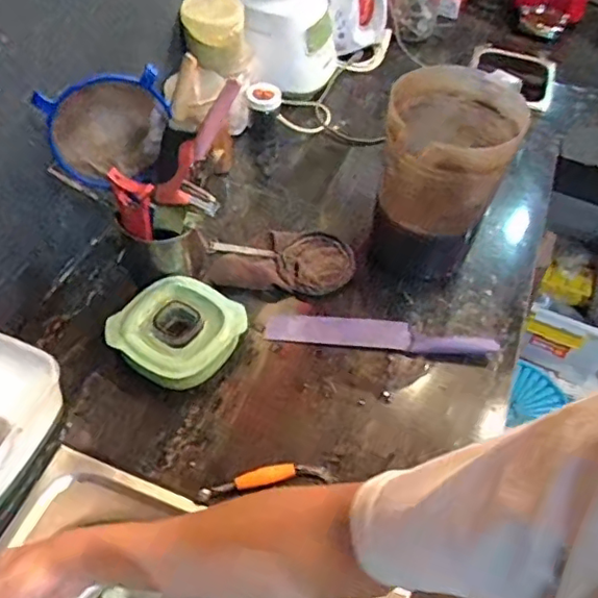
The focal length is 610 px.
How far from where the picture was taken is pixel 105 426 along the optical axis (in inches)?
27.86

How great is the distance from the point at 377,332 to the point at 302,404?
143mm

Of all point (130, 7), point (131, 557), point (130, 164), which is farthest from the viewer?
point (130, 7)

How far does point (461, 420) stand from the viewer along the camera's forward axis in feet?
2.38

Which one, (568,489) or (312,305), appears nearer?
(568,489)

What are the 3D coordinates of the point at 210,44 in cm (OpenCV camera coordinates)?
(-13.0, -37.7, 90.4)

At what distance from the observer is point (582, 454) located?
28.5cm

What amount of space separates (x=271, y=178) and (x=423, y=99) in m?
0.31

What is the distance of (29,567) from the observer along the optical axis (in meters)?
0.48

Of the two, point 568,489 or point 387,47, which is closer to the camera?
point 568,489

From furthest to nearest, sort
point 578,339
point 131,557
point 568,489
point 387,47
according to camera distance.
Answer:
point 578,339, point 387,47, point 131,557, point 568,489

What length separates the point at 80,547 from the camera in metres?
0.48

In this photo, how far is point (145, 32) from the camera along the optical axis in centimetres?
87.7

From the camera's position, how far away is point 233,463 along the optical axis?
68.1 centimetres

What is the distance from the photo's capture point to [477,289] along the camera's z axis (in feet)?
2.83

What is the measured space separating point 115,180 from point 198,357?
0.739 ft

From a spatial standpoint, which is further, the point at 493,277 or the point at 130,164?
the point at 493,277

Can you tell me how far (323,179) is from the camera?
3.455ft

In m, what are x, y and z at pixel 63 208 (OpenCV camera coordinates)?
(-0.301, -0.115, 0.781)

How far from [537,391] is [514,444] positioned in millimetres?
1233

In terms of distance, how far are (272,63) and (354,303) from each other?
54.7 centimetres

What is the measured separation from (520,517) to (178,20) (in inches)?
33.64

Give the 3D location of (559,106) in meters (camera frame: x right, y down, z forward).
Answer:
(0.503, -0.371, 1.179)
